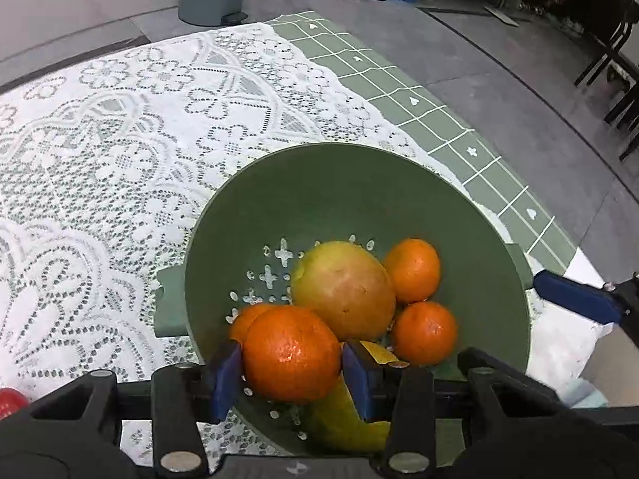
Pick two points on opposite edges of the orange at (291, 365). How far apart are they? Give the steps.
Actual size ~ 3.7 cm
Edge pixels: (291, 305), (291, 401)
Apparent size = 401 - 305 = 96 px
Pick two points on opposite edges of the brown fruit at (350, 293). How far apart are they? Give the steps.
Actual size ~ 6.5 cm
Edge pixels: (304, 256), (389, 324)
Apparent size = sqrt((389 - 304)**2 + (324 - 256)**2) = 109 px
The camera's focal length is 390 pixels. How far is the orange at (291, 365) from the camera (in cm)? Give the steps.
Depth = focal length * actual size / apparent size = 390 * 3.7 / 96 = 15.0 cm
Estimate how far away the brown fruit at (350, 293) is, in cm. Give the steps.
Depth = focal length * actual size / apparent size = 390 * 6.5 / 109 = 23.3 cm
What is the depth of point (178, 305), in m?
0.161
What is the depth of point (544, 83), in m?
1.735
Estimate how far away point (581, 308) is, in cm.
17.1
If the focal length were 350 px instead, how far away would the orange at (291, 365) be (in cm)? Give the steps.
Depth = focal length * actual size / apparent size = 350 * 3.7 / 96 = 13.5 cm
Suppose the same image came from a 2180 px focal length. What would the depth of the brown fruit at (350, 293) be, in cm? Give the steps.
Depth = focal length * actual size / apparent size = 2180 * 6.5 / 109 = 130.0 cm
